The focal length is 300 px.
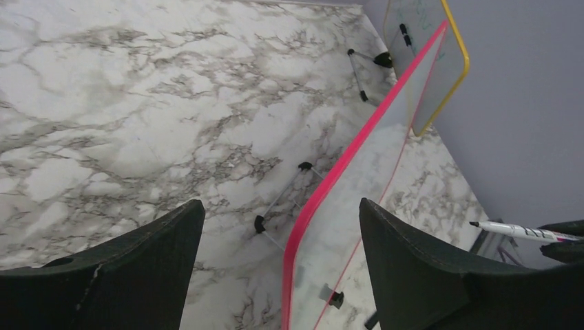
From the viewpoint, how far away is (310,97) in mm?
592

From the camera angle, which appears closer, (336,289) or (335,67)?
(336,289)

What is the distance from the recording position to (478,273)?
6.0 centimetres

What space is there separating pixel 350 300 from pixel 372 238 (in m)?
0.379

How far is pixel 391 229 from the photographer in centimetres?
10.5

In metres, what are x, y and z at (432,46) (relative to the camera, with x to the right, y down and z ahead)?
(0.152, -0.136, 0.328)

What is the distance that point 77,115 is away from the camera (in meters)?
0.346

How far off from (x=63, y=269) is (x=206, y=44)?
49.7 cm

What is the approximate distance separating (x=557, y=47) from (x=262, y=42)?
0.647 m

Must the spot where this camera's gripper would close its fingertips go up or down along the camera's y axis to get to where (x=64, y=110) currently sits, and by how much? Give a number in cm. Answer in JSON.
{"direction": "up", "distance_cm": 8.6}

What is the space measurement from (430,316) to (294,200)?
403mm

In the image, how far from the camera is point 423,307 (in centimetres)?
7.7

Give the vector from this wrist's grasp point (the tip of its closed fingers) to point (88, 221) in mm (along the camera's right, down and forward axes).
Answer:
(-212, 38, 165)

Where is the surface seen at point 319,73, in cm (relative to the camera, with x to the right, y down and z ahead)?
(5.2, -20.4, 63.8)

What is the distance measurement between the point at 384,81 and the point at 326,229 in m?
0.682

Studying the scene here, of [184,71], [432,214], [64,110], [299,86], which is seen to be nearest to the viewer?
[64,110]

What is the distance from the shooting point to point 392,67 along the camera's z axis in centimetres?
83.2

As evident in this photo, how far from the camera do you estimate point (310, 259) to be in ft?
0.628

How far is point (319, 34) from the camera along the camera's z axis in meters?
0.699

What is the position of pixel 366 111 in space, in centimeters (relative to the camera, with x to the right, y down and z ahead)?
(16.5, -13.2, 68.5)

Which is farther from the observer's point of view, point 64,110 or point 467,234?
point 467,234

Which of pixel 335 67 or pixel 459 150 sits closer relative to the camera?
pixel 335 67

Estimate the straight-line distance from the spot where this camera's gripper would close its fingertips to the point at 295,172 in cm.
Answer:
34.9

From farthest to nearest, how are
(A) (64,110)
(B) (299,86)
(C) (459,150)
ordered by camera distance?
(C) (459,150)
(B) (299,86)
(A) (64,110)

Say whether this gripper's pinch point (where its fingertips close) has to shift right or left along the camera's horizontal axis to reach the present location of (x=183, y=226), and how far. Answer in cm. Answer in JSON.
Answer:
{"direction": "left", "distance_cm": 3.8}

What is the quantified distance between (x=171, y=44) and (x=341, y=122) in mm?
342

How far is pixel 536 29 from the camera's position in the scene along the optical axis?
2.174 feet
